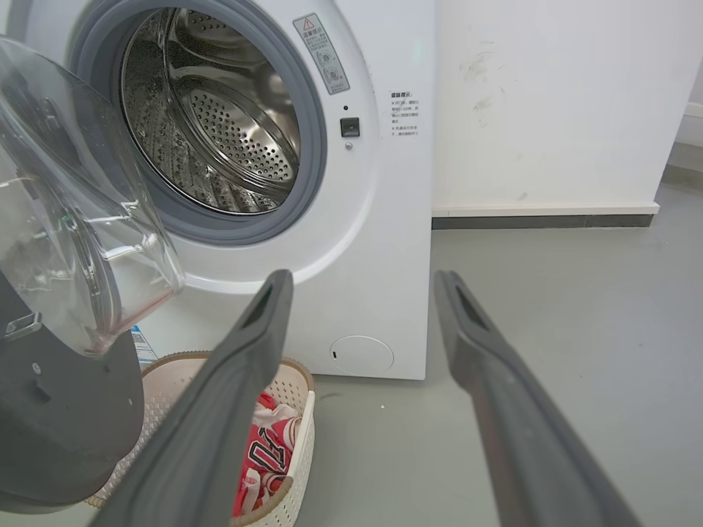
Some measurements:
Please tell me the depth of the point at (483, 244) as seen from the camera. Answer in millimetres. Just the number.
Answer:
1061
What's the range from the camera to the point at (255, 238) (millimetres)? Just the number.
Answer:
539
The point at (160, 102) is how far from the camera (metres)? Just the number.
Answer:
0.778
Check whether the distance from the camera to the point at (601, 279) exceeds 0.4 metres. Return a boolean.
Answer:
true
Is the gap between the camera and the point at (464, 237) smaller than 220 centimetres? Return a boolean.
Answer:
true
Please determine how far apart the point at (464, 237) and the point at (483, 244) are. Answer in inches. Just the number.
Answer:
2.6
